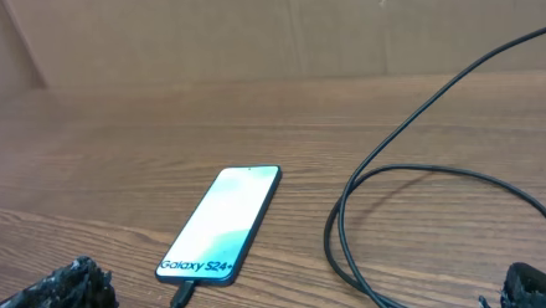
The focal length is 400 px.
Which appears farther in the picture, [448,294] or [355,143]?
[355,143]

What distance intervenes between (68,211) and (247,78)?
1.217 feet

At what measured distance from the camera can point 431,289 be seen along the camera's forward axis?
285 millimetres

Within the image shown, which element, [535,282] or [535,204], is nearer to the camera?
[535,282]

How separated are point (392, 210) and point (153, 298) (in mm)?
219

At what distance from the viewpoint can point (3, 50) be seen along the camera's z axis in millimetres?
975

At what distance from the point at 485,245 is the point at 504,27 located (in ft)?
1.150

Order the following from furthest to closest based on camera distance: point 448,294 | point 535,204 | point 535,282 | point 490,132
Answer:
point 490,132 → point 535,204 → point 448,294 → point 535,282

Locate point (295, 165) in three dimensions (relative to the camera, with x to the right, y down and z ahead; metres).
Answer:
(0.027, 0.013, 0.462)

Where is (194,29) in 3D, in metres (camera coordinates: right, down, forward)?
(-0.141, -0.227, 0.735)

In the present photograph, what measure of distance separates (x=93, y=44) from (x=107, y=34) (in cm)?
5.3

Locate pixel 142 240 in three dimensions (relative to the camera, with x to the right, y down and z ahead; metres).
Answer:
(-0.129, 0.085, 0.418)

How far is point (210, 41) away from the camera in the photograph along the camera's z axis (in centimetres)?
73.4

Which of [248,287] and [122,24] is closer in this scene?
[248,287]

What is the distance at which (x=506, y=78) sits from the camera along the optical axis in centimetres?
51.5

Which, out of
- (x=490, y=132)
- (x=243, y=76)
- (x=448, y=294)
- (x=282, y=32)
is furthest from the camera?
(x=243, y=76)

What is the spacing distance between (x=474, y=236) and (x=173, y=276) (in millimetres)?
251

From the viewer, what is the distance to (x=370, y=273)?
0.310m

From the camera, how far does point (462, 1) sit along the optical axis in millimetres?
517

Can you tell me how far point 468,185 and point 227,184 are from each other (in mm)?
246

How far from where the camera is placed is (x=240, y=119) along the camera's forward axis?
0.602m

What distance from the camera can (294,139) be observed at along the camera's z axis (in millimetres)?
512

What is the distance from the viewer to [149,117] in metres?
0.696
